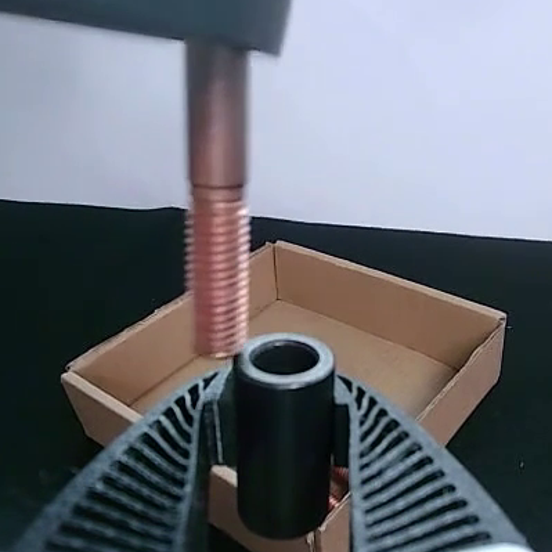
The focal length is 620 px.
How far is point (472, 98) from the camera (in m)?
0.477
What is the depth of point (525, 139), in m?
0.482
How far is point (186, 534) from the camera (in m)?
0.087
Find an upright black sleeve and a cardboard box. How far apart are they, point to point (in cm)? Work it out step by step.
Upright black sleeve: at (281, 440), depth ~ 11.5 cm
Cardboard box: at (417, 316), depth ~ 38.9 cm
Gap in the image plane ~ 6.8 cm
Depth gap = 38.9 - 11.5 = 27.4 cm
Straight-line distance = sqrt(gap in the image plane**2 + depth gap**2) = sqrt(6.8**2 + 27.4**2) = 28.2 cm
